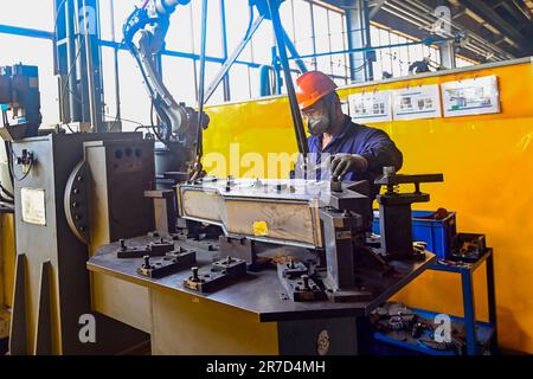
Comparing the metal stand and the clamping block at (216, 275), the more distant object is the metal stand.
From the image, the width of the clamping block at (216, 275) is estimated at 0.4 feet.
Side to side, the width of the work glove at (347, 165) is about 0.3 feet.
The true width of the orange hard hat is 0.7 feet.
